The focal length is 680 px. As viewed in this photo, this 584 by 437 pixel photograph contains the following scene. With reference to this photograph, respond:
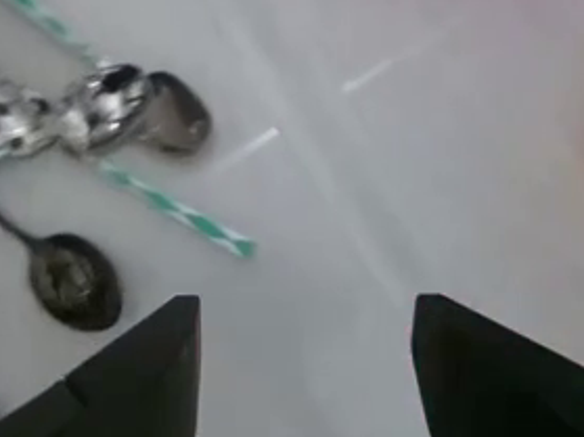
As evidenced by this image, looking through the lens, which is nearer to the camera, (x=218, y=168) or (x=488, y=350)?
(x=488, y=350)

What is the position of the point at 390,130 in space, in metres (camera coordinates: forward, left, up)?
(0.380, -0.053, 0.049)

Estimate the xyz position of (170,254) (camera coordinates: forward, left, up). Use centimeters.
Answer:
(36.7, 6.7, -1.9)

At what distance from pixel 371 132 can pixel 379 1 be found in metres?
0.076

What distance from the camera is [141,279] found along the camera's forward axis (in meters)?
0.364

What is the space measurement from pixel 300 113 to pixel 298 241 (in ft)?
0.233

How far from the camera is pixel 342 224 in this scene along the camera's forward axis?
1.227ft

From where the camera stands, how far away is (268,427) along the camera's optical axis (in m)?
0.363

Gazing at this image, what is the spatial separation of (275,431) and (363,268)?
0.325 ft

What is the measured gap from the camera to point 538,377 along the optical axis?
3.05 inches

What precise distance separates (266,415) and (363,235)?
11.0 cm

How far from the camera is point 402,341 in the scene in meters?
0.371

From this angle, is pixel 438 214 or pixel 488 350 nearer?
pixel 488 350

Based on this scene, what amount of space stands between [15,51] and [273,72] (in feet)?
0.480

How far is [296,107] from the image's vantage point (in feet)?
1.240

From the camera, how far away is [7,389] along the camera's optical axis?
0.355m

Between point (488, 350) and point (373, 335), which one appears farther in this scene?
point (373, 335)

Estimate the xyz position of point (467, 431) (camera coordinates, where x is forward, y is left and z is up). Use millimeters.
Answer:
(89, -22, -27)

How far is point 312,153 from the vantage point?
14.82 inches

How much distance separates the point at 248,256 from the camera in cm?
36.9

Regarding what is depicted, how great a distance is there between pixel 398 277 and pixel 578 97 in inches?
5.63
